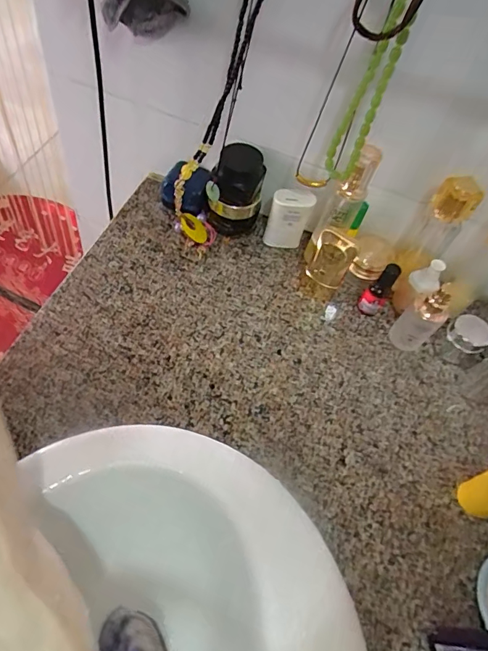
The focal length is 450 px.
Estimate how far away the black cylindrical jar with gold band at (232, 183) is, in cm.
63.4
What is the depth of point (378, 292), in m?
0.576
